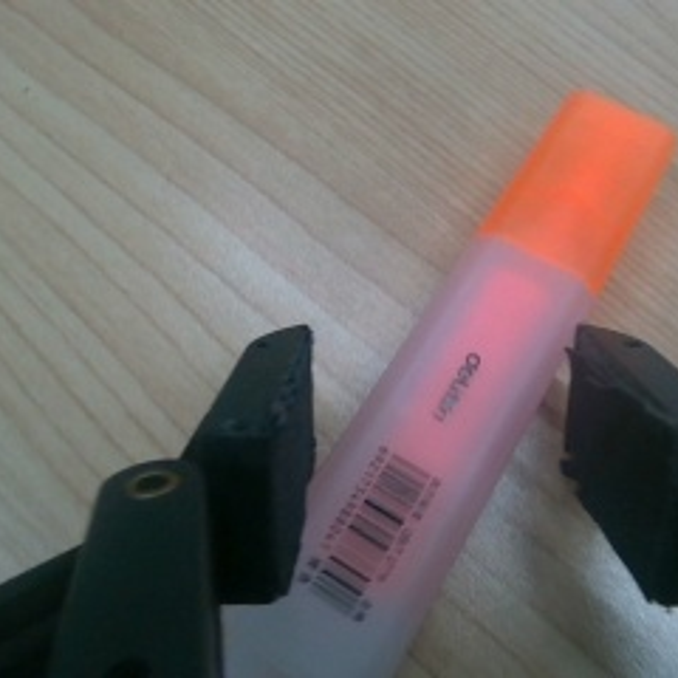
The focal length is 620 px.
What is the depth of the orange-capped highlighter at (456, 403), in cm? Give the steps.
Real size ≈ 2.3 cm
Edges: (390, 368), (517, 436)
Size in pixels = √((517 - 390)² + (436 - 368)²) = 144 px
Depth = focal length × real size / size in pixels = 620 × 2.3 / 144 = 9.9 cm
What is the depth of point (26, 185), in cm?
13.3
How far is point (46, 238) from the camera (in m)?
0.128
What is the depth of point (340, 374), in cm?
11.5
